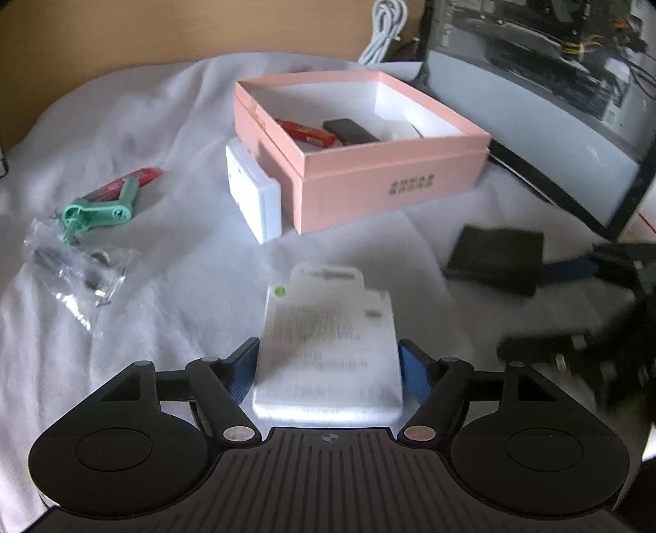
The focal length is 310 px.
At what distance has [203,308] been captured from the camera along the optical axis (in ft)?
0.57

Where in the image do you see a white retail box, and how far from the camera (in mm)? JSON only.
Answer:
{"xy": [328, 340], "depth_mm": 130}

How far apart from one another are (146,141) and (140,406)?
1.028 feet

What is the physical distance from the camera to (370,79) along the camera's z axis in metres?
0.34

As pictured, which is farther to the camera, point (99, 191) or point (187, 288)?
point (99, 191)

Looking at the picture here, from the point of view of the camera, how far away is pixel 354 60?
1.276ft

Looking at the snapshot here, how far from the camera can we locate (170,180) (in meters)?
0.26

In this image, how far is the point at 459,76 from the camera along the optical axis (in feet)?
1.03

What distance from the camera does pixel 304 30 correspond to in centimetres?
32.5

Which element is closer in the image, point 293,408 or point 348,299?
point 293,408

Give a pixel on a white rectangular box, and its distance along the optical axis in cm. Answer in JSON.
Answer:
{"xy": [254, 193], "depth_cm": 18.6}

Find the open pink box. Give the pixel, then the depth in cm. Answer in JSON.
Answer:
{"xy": [393, 185], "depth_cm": 22.6}

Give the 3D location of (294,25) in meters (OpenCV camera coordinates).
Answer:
(-0.045, -0.337, 0.314)

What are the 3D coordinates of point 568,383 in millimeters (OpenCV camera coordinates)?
(159, 73, 146)

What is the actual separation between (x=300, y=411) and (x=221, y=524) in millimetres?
75

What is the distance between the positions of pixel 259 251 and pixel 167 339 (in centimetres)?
8.7

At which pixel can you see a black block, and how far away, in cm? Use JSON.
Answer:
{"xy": [350, 130], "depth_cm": 33.0}

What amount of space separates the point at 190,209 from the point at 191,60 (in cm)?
23.5

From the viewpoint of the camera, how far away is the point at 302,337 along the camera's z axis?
5.14 inches

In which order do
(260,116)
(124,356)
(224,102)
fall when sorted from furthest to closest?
(224,102), (260,116), (124,356)

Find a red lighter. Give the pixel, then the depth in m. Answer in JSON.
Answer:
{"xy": [305, 131], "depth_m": 0.309}

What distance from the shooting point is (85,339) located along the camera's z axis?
147 mm
